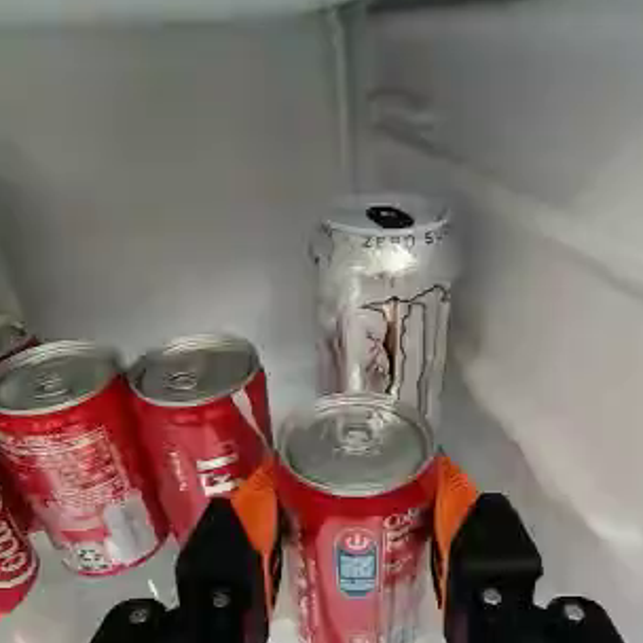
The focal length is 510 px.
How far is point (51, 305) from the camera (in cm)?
34.6
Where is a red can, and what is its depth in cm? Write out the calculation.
Pixel: (199, 426)
Opposite edges: (146, 450), (269, 412)
Span in pixels = √((269 − 146)² + (450 − 412)²) = 129 px
True span ≈ 5.2 cm
Distance from the camera = focal length × true span / span in pixels = 510 × 5.2 / 129 = 20.6 cm
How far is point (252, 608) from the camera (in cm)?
12.8
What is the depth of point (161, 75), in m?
0.30
